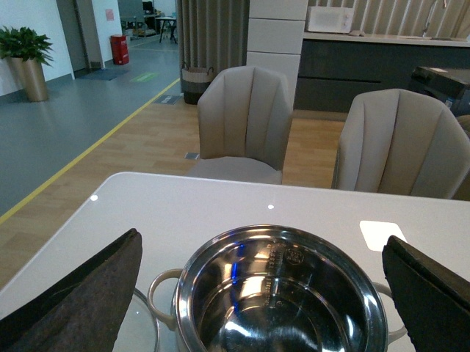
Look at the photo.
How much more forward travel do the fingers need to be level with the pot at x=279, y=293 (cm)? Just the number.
21.4
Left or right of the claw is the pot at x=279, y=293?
right
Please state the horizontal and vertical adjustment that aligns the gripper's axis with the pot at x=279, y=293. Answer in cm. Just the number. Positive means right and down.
5.9, 29.3
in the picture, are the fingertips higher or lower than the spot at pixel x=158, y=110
lower
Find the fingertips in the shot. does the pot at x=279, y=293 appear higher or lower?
lower
